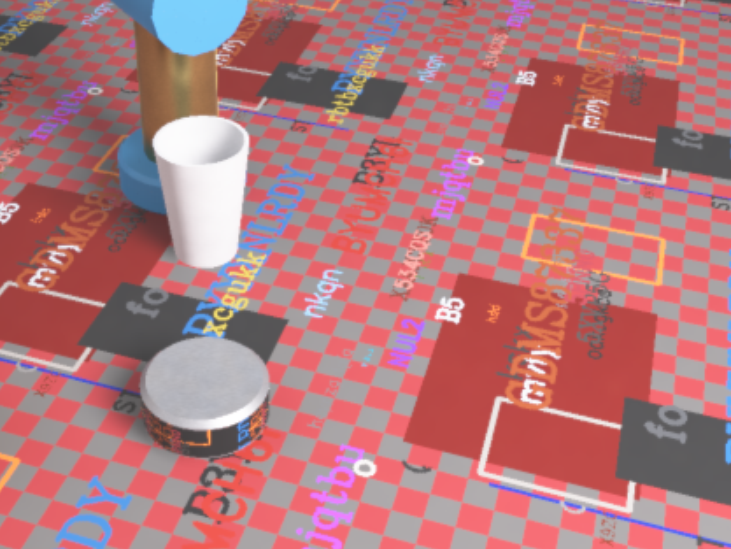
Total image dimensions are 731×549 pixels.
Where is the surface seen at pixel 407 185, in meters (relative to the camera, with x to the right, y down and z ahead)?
(0.037, -0.078, 0.961)

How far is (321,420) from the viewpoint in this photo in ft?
2.421

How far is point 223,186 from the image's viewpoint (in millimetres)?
805

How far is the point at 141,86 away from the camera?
0.871m

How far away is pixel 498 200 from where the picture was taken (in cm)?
94.9

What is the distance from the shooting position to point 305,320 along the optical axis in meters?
0.815

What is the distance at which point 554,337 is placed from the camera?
81.6 cm

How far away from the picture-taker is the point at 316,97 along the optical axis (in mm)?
1073

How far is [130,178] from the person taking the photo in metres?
0.897

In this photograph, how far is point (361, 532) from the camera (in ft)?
2.194
